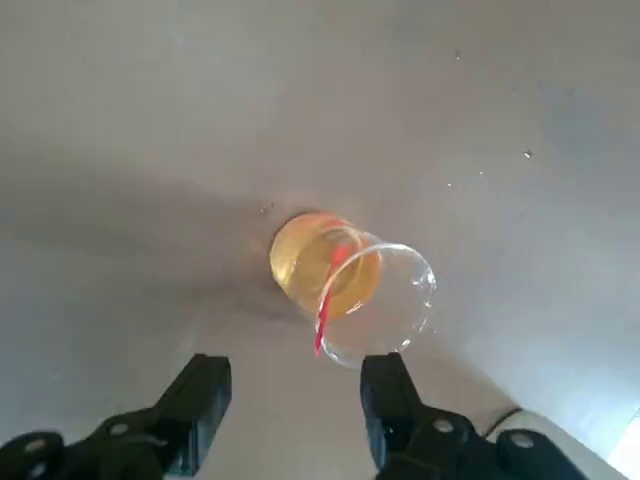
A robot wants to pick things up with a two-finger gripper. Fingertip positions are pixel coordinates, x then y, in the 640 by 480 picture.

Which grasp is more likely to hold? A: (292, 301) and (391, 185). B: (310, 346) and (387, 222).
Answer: B

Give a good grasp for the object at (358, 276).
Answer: [[310, 345], [403, 233]]

